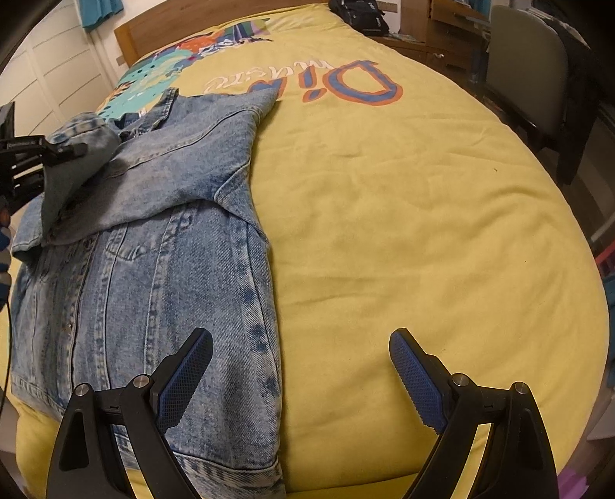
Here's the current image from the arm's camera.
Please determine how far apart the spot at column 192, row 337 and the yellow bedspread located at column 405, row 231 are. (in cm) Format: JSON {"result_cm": 15.3}
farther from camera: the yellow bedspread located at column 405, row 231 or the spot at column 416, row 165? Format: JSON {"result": "spot at column 416, row 165"}
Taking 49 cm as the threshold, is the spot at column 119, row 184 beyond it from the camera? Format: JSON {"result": false}
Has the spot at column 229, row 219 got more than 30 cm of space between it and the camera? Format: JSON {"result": false}
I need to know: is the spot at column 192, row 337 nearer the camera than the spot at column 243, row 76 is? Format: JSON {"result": true}
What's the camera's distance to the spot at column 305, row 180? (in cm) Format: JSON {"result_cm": 19.7}
